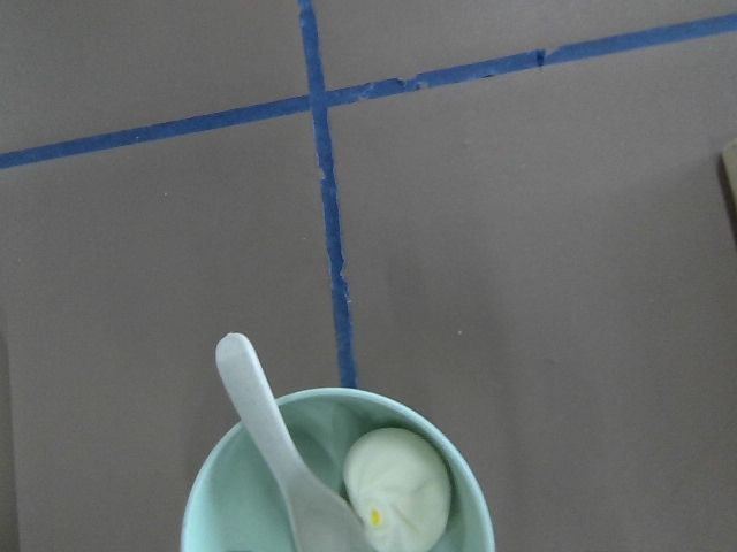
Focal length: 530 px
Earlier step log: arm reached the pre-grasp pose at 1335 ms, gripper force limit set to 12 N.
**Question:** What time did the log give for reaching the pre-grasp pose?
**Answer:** 1335 ms

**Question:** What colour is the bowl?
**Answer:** It's a pale mint green.

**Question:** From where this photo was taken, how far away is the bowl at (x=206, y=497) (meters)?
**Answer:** 0.248 m

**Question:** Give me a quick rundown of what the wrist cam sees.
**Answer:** A round container sits at the bottom of the frame, holding a white spoon and a pale bun-like item with a small yellow spot. The surface under it is plain grey-brown with strips of blue tape crossing each other. Parts of other objects are just visible at the left and right edges.

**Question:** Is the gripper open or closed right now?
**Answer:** Can't tell, the gripper's fingers aren't clearly visible in this frame.

